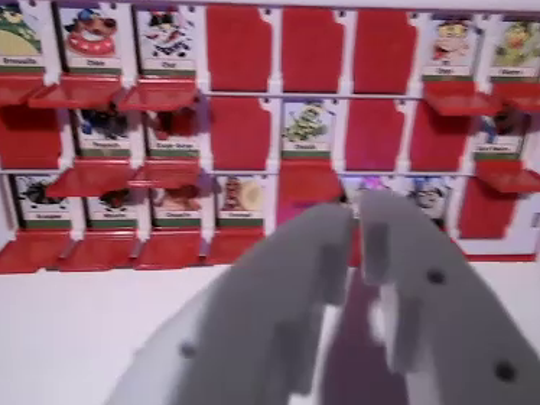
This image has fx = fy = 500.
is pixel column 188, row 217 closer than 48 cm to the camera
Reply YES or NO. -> YES
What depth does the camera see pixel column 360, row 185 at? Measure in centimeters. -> 25.1
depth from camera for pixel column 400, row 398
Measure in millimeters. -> 253
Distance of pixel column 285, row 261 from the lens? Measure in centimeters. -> 8.5
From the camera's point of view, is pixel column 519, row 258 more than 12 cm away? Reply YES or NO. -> YES
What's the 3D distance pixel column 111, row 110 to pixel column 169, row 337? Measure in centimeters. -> 18.1
